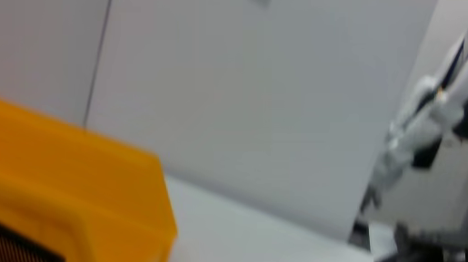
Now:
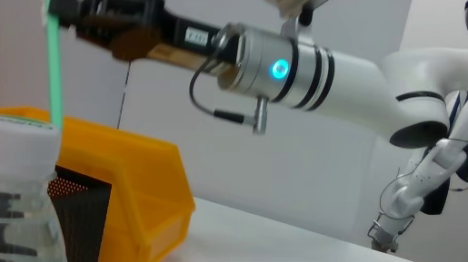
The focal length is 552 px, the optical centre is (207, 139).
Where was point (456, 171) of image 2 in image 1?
[451, 127]
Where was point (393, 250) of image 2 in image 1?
[377, 203]
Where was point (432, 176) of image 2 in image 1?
[425, 131]
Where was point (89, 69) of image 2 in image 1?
[55, 31]
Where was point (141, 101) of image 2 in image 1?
[119, 64]
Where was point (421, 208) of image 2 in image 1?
[410, 163]
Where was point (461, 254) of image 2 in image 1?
[443, 207]
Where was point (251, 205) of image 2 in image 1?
[241, 191]
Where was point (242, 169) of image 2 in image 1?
[233, 151]
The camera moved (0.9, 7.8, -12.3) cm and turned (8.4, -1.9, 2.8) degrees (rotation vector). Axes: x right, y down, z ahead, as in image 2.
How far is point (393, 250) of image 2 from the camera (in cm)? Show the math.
Match in image 1: (377, 203)
Lens distortion: small
Corrected for the turn = (377, 203) rotated by (-8.4, 1.9, -2.8) degrees = (407, 279)
Disparity in y = 279 - 250 = 29 px
Pixels from centre = 279 - 139 = 140 px
Depth = (focal length · move down - pixels from centre · move ahead) / disparity = (552 · 7.8 - 140 · (-12.3)) / 29 = (4305.6 - (-1722)) / 29 = 6027.6 / 29 = 207.8 cm
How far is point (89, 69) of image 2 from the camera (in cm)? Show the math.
Match in image 1: (55, 31)
Lens distortion: small
Corrected for the turn = (55, 31) rotated by (-8.4, 1.9, -2.8) degrees = (74, 121)
Disparity in y = 121 - 69 = 52 px
Pixels from centre = 121 - 139 = -18 px
Depth = (focal length · move down - pixels from centre · move ahead) / disparity = (552 · 7.8 - (-18) · (-12.3)) / 52 = (4305.6 - 221.4) / 52 = 4084.2 / 52 = 78.5 cm
